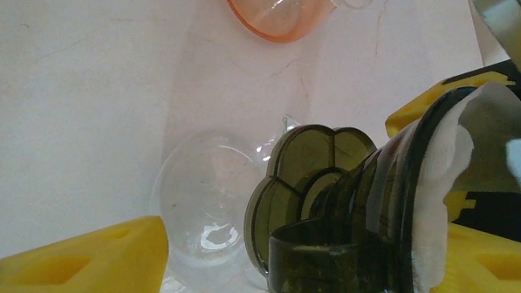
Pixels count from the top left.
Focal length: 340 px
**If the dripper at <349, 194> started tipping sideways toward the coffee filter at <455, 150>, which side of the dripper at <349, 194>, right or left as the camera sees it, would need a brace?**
right

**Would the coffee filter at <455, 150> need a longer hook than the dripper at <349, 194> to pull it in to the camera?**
no

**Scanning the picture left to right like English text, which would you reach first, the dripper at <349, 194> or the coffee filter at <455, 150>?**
the dripper

